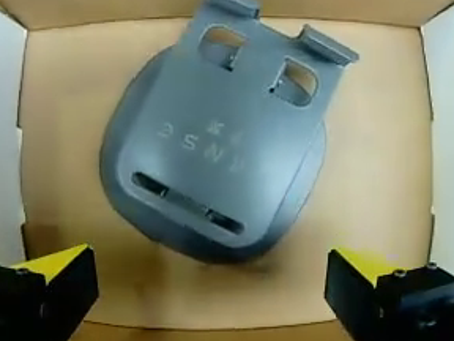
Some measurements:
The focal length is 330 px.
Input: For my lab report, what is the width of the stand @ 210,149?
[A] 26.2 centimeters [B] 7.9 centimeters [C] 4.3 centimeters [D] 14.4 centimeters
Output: [B]
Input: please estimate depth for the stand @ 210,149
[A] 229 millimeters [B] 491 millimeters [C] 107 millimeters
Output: [C]
